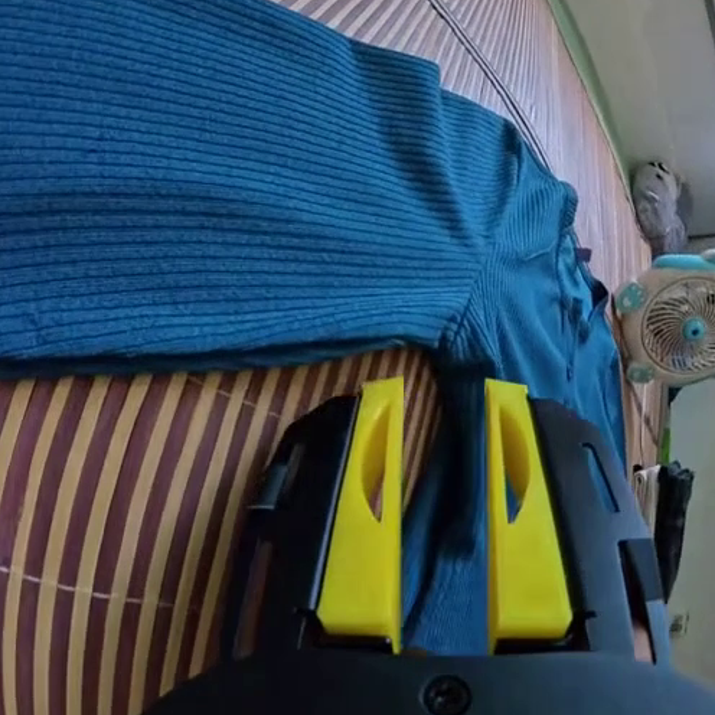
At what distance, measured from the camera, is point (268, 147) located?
0.15 metres

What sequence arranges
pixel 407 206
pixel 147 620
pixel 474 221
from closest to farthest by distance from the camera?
pixel 147 620 < pixel 407 206 < pixel 474 221

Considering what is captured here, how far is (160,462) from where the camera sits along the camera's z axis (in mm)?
118

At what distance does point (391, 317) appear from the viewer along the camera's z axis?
180mm

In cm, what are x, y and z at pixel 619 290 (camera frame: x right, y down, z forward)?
(48.9, -13.6, 65.8)

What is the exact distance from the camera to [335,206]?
0.549ft

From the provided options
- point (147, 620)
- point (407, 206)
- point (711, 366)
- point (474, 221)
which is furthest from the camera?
point (711, 366)

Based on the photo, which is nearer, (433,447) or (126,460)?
(126,460)

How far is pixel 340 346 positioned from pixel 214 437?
6.1 cm

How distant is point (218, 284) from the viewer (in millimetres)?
134

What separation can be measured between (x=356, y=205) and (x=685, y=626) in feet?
5.47

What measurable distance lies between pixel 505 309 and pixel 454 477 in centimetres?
12.7

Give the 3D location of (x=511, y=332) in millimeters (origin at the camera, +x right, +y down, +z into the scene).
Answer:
(108, -19, 272)

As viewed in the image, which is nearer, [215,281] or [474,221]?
[215,281]

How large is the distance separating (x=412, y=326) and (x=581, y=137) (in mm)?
689

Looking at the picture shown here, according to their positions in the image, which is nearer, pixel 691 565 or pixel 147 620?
pixel 147 620

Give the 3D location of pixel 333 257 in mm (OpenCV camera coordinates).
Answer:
(-10, -41, 165)

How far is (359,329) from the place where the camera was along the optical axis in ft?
0.55

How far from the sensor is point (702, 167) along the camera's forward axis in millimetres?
1049

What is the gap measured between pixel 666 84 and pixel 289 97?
1424 mm

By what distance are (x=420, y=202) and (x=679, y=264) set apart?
658 millimetres

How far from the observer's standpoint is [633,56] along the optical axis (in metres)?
0.84

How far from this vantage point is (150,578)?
110mm
